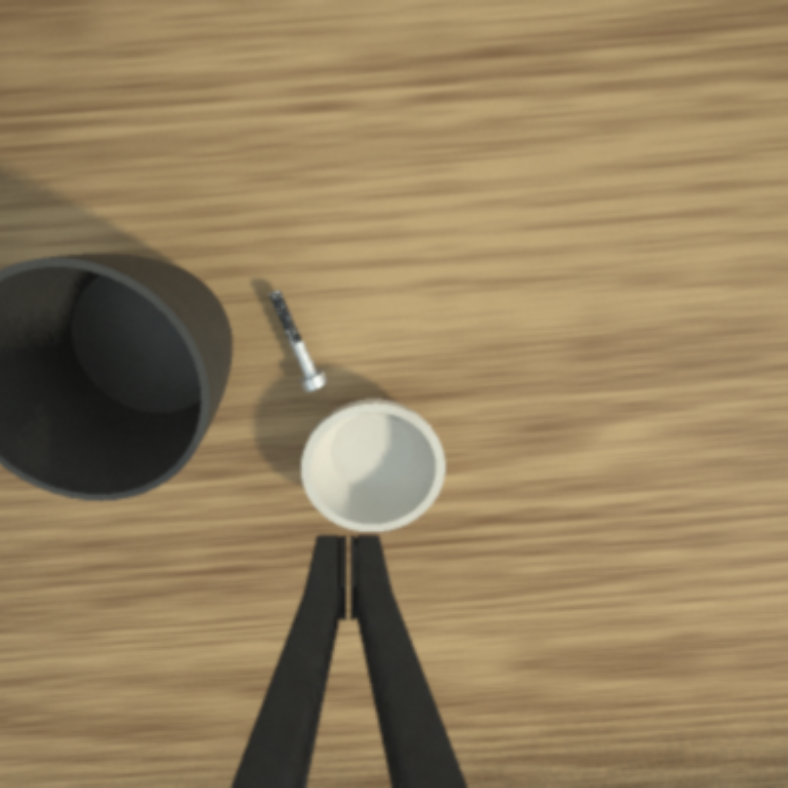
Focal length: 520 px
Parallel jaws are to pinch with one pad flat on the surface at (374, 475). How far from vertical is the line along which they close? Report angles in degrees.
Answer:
0°
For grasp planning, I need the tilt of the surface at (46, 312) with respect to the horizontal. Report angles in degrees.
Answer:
83°
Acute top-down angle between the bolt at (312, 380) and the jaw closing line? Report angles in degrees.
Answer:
68°
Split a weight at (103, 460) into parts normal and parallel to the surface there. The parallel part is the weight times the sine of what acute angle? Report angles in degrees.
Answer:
87°
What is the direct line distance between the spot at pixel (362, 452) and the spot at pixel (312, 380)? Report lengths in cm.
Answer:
4 cm
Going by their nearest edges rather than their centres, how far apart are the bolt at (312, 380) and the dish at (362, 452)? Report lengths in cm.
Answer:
1 cm
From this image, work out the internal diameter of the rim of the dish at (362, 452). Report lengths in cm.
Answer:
5 cm
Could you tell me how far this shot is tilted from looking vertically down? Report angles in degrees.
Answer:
20°
